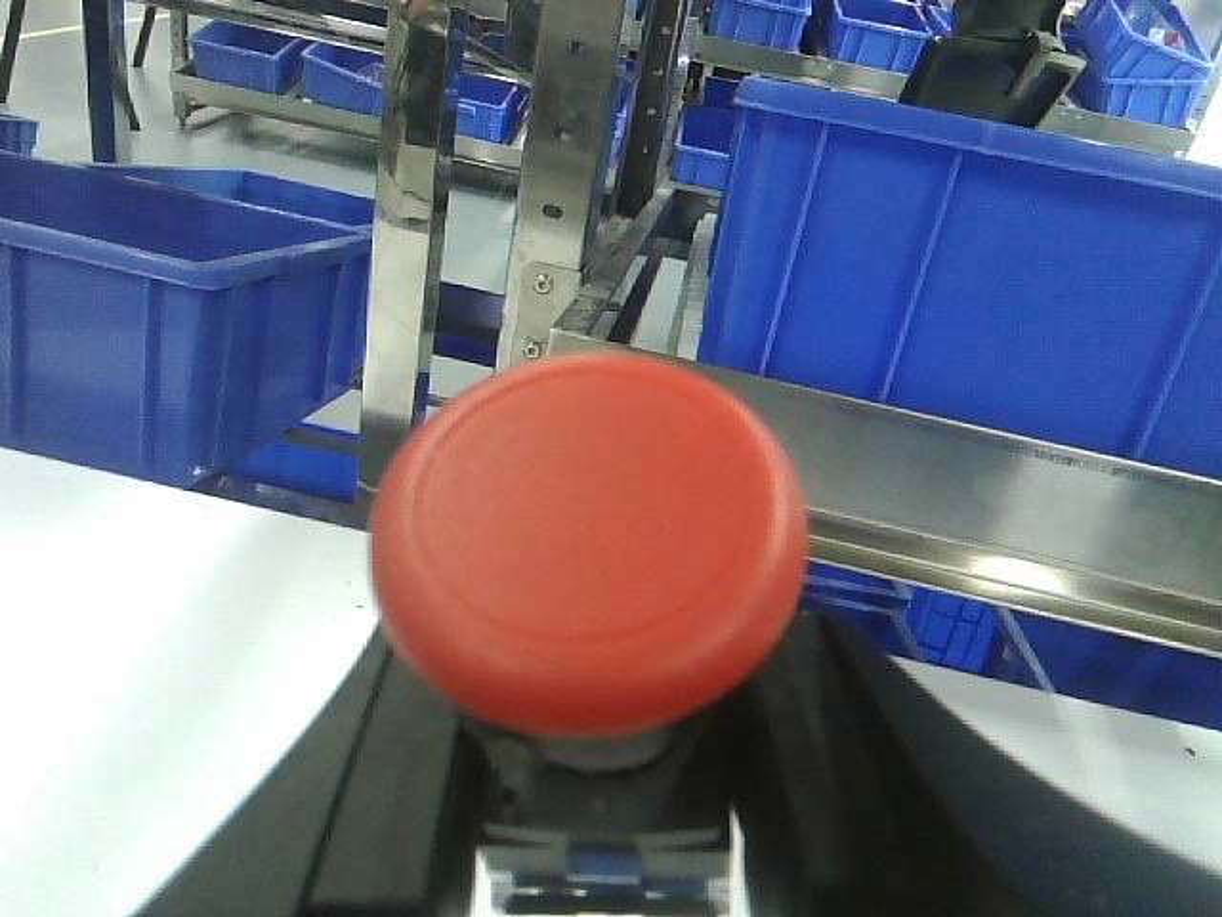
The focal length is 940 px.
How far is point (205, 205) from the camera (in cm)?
95.9
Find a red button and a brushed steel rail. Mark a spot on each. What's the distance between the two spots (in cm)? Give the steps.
Red button: at (589, 541), depth ≈ 7.6 cm
Brushed steel rail: at (1032, 505), depth ≈ 50.7 cm
Difference across the image ≈ 23.1 cm
Depth difference = 50.7 − 7.6 = 43.1 cm
Straight-line distance = √(difference across the image² + depth difference²) = √(23.1² + 43.1²) = 48.9 cm
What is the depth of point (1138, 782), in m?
0.538
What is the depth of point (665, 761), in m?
0.091
